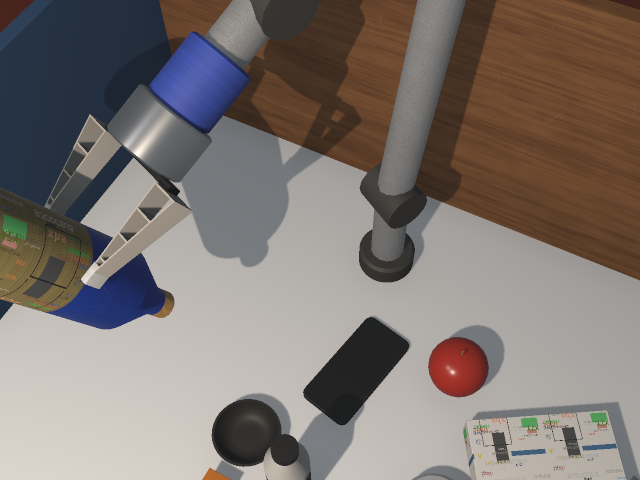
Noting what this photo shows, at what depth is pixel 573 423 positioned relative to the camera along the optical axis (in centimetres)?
96.8

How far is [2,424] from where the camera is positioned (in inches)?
39.85

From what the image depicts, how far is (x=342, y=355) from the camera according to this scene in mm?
1050

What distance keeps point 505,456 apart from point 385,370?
185 mm

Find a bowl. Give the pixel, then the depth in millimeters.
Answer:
(245, 432), 998 millimeters

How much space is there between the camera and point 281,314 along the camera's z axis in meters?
1.09

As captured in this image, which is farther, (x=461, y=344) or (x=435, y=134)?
(x=435, y=134)

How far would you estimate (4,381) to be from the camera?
1044mm

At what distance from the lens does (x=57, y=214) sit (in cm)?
70.3

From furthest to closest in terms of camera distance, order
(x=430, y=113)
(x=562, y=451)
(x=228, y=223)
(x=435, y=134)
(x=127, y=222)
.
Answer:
(x=228, y=223) > (x=435, y=134) > (x=562, y=451) > (x=430, y=113) > (x=127, y=222)

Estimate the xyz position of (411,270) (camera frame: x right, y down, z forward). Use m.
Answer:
(0.130, 0.043, 1.129)

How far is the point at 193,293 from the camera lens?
1.11m

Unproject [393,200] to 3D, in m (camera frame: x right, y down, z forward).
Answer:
(0.090, -0.048, 0.970)

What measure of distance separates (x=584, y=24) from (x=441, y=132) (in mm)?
275

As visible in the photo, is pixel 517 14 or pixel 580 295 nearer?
pixel 517 14

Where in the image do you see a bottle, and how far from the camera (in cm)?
(59, 265), 67.9 cm

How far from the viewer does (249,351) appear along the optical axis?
1.06 metres

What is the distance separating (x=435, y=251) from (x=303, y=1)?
21.16 inches

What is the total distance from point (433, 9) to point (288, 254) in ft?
1.59
